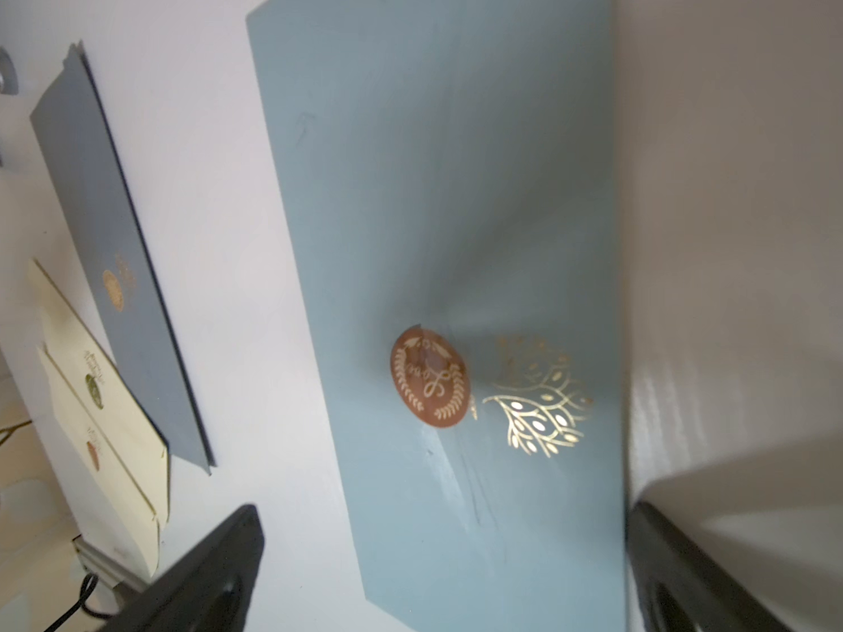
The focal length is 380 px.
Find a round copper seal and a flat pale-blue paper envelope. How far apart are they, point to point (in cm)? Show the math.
Round copper seal: at (428, 378), depth ≈ 12.1 cm
Flat pale-blue paper envelope: at (445, 186), depth ≈ 10.0 cm
Gap in the image plane ≈ 5.0 cm
Depth gap = 12.1 - 10.0 = 2.1 cm
Distance = √(gap in the image plane² + depth gap²) = √(5.0² + 2.1²) = 5.4 cm
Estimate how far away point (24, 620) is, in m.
0.567
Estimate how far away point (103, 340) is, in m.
0.269
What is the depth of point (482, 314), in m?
0.105
